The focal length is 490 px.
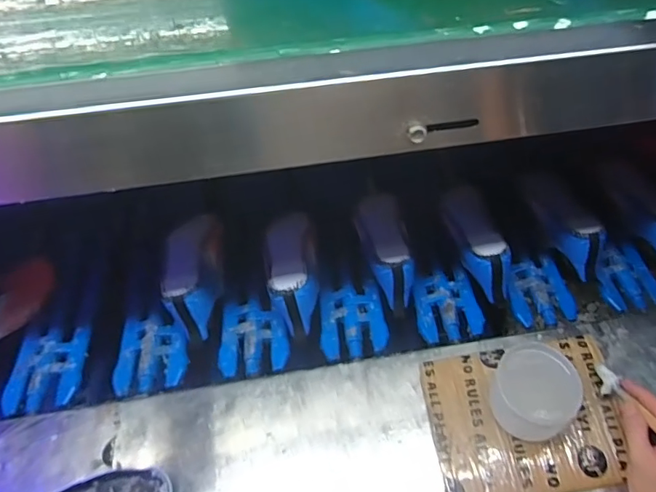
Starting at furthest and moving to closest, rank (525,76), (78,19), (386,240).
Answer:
1. (525,76)
2. (386,240)
3. (78,19)

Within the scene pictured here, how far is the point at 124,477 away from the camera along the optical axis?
23.10 inches

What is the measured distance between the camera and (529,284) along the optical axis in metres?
0.715

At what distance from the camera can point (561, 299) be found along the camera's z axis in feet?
2.288

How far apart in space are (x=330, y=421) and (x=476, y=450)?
0.176 m

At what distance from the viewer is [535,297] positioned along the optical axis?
2.287ft

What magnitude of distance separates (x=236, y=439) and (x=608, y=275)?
1.931 ft

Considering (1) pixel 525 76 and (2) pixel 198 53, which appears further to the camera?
(1) pixel 525 76

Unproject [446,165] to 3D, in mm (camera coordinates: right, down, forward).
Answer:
(250, -167, 984)

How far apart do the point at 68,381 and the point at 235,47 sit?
0.550 metres

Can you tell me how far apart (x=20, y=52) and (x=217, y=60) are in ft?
0.539

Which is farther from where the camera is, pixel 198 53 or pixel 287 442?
pixel 287 442

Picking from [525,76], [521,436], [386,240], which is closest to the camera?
[521,436]

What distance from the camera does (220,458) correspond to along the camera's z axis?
23.48 inches

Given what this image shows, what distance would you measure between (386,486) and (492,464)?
0.122m

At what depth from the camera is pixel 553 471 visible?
0.519 metres

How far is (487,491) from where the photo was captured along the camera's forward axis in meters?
0.516

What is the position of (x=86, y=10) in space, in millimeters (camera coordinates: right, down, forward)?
(-210, -209, 471)

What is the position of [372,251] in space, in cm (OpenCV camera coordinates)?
(7.0, 0.8, 71.3)

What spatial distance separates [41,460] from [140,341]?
0.176m

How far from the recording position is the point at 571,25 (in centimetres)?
37.9

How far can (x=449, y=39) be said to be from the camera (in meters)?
0.385
